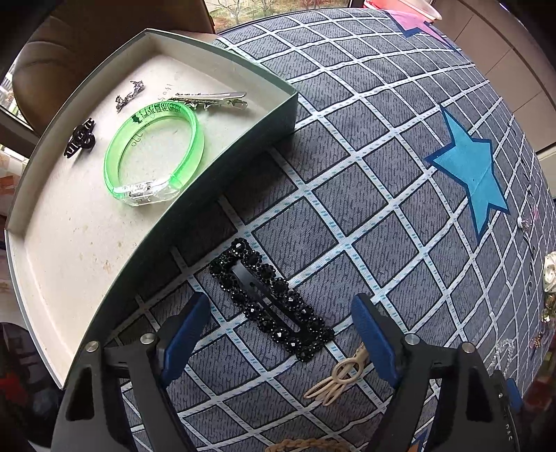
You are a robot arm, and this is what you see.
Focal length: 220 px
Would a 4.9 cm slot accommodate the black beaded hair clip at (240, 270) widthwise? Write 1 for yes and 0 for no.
1
